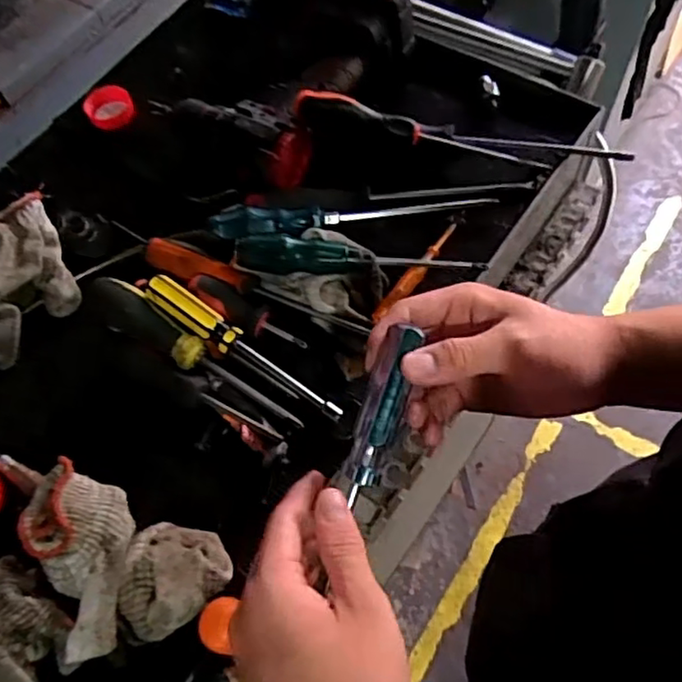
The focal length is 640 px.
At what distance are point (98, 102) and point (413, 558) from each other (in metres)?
1.064

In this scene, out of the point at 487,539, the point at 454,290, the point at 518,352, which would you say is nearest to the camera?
the point at 518,352

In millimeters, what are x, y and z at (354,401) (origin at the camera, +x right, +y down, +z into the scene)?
(10, 46, 490)

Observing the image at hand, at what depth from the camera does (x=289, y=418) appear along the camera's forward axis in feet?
1.579

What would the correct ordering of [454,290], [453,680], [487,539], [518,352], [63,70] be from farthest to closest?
[63,70], [487,539], [453,680], [454,290], [518,352]

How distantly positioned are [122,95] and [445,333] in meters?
0.468

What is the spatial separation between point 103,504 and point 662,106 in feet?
6.797

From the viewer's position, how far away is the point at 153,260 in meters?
0.547

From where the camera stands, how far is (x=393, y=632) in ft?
0.923

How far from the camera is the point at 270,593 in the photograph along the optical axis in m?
0.287

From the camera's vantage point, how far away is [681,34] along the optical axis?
2.018 meters

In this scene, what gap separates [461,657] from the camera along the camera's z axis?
49.80 inches

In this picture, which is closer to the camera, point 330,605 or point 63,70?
point 330,605

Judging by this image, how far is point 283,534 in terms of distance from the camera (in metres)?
0.311

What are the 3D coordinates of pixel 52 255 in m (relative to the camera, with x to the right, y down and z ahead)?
(-0.252, -0.075, 0.563)

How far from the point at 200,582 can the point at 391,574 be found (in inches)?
38.96

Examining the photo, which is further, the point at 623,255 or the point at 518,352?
the point at 623,255

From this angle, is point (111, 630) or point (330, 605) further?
point (111, 630)

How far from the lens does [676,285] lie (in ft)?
5.351

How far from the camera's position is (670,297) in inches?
63.42

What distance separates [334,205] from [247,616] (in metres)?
0.364

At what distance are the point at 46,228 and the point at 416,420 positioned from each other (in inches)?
16.01

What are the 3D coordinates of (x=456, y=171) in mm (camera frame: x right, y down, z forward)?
(101, -148, 564)
